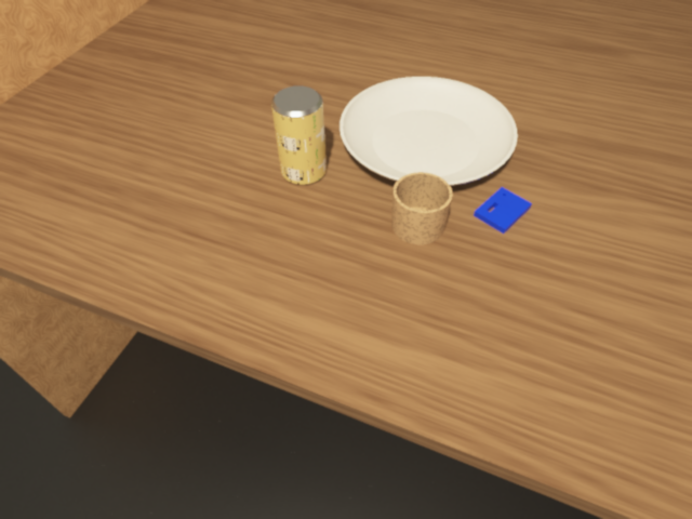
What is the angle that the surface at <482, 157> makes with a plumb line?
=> 66 deg
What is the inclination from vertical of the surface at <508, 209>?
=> 90 deg
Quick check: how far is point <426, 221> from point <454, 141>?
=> 22 centimeters
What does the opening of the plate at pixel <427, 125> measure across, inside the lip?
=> 25 centimeters
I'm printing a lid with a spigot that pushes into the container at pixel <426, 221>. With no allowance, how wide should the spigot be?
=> 7 centimeters
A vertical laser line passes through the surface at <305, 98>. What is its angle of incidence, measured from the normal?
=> 0 deg
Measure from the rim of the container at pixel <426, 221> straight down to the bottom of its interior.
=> 6 centimeters
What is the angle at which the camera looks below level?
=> 51 deg
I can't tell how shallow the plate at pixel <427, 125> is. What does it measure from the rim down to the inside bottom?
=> 3 centimeters
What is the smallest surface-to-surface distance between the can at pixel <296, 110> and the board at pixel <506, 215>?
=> 22 centimeters
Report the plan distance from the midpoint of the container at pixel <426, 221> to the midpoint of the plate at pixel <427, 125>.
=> 17 centimeters
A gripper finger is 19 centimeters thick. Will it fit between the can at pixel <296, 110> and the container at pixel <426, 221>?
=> No
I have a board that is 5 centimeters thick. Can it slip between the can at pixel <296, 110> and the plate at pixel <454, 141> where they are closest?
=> No
